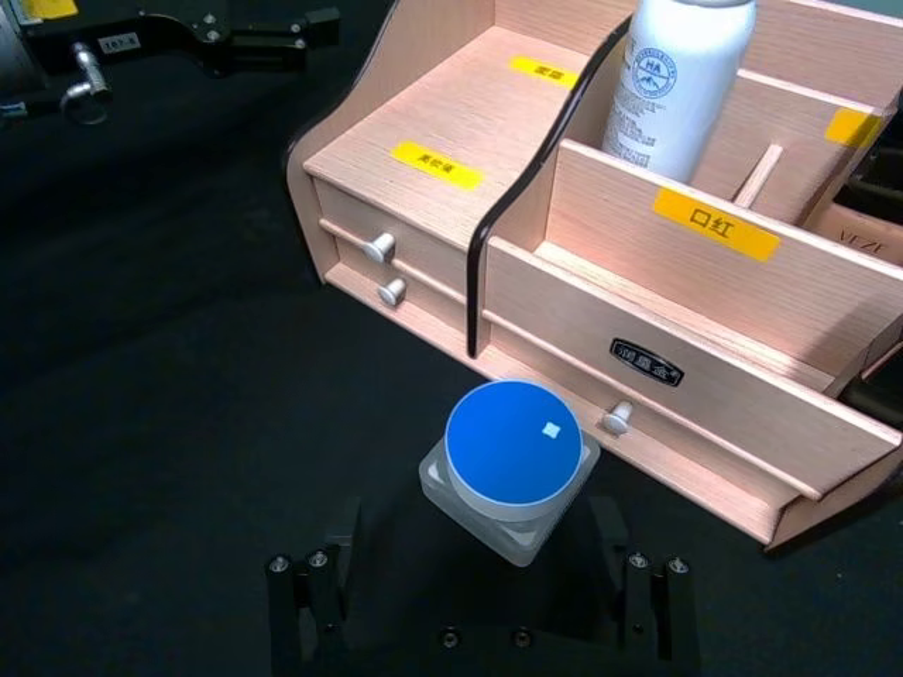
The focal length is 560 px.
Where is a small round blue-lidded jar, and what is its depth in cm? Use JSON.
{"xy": [512, 433], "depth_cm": 21.8}
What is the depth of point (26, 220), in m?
0.381
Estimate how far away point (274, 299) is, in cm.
33.1
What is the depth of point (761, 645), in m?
0.221
